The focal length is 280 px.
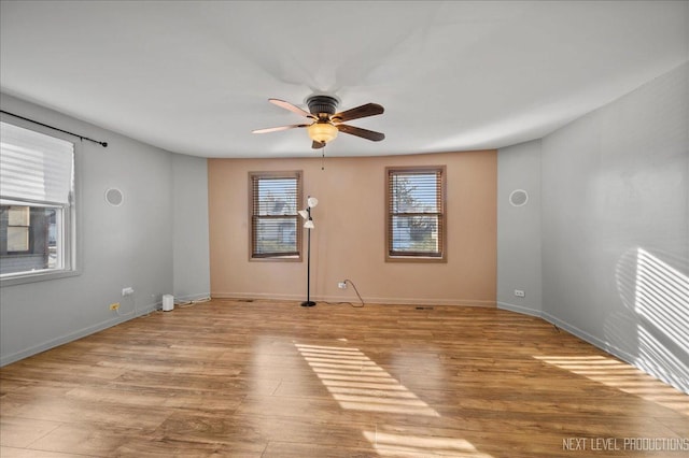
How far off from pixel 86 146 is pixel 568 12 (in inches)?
191

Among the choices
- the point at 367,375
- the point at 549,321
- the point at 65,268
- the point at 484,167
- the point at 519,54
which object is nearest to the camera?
the point at 519,54

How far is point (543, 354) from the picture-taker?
9.58 ft

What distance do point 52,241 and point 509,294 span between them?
6106mm

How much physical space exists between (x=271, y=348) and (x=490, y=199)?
3.93 meters

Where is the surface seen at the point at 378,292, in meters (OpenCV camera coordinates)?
(0.59, 1.11, 4.90)

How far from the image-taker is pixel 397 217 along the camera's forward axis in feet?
16.1

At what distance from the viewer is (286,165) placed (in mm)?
5062

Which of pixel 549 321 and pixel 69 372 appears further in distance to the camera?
pixel 549 321

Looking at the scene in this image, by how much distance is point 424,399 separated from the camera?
2164mm

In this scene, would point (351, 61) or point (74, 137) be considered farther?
point (74, 137)

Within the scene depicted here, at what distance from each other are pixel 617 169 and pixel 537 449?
2749 millimetres

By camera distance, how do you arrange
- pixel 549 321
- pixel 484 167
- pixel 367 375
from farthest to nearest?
pixel 484 167, pixel 549 321, pixel 367 375

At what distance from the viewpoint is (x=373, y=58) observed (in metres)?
2.03

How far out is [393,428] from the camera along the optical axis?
1852 mm

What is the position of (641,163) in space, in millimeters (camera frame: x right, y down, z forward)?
(2711, -595, 2586)

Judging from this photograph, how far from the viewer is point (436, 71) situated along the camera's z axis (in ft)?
7.24

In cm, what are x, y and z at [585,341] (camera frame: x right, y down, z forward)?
(274, 128, 322)

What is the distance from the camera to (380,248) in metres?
4.89

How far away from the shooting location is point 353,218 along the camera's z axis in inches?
195

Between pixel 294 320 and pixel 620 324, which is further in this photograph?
pixel 294 320

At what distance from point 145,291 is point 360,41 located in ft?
15.1

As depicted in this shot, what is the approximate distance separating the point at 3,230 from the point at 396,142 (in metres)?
4.46
